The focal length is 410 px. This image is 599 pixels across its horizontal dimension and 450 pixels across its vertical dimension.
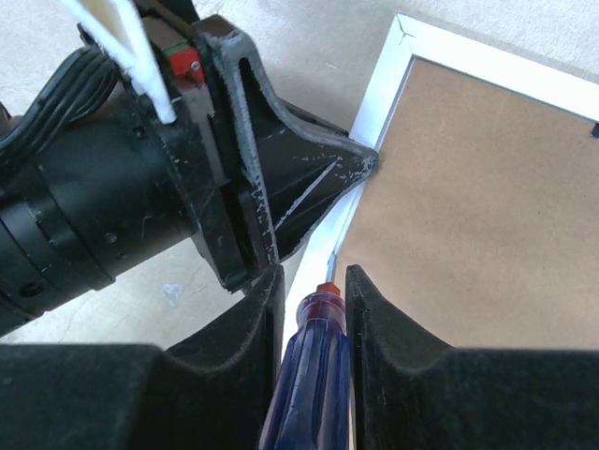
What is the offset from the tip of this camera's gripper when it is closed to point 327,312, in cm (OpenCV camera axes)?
(0.3, 1.1, -1.7)

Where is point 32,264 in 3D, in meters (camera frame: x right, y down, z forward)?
(-0.078, 0.012, 0.122)

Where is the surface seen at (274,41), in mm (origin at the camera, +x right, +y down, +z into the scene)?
(-13, -101, 226)

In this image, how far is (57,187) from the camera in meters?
0.119

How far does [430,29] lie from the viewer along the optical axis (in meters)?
0.205

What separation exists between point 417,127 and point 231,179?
11.7cm

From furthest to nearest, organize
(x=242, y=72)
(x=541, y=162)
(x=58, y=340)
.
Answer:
(x=58, y=340), (x=541, y=162), (x=242, y=72)

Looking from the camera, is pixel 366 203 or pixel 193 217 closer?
pixel 193 217

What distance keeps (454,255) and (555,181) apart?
0.064 meters

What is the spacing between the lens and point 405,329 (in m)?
0.086

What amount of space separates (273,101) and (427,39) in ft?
0.387

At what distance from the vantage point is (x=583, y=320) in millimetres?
216

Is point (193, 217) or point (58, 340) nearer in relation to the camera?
point (193, 217)

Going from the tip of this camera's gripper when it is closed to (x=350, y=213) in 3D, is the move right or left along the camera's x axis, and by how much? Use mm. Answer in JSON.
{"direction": "right", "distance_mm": 23}

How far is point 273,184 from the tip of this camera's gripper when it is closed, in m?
0.041

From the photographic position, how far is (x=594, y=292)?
0.211 m

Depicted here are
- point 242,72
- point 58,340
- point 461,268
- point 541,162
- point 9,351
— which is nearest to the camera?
point 9,351

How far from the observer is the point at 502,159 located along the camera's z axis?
0.206 metres

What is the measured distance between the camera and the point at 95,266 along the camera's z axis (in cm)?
13.2

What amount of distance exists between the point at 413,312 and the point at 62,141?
0.634 ft

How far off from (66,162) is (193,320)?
181 millimetres

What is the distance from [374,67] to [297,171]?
0.289ft

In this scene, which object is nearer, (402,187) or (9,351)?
(9,351)

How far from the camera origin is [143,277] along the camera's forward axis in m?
0.281

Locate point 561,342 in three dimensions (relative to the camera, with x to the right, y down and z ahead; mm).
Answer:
(149, 67, 221)

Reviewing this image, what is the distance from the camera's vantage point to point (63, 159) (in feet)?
0.394

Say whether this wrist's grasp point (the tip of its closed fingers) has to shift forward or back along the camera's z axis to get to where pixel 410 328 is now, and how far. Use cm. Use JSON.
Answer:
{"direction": "back", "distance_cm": 6.3}
